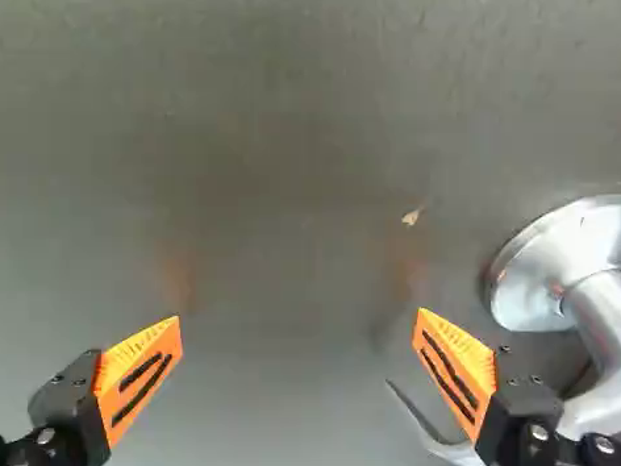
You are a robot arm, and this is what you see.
Q1. Given the spot at (138,407) and the spot at (507,385), return the one closer to the camera. Answer in a sentence.
A1. It's the spot at (507,385).

Q2. Given the spot at (441,325) and the spot at (528,442), return the one closer to the camera. Answer in a sentence.
A2. It's the spot at (528,442).

Q3. Given the spot at (471,408) and the spot at (91,456), return the one closer to the camera. Answer in a sentence.
A3. It's the spot at (91,456).

Q4. Camera-to-spot at (59,439) range? Tell me briefly.
A4. About 3.6 inches.

Q5. How far from the spot at (441,325) is the spot at (471,408)? Tell me briefly.
A5. Close to 1.6 inches.

Q6. Say how far the spot at (138,407) is from the spot at (59,439). Tell me briefly.
A6. Estimated: 2.0 inches.

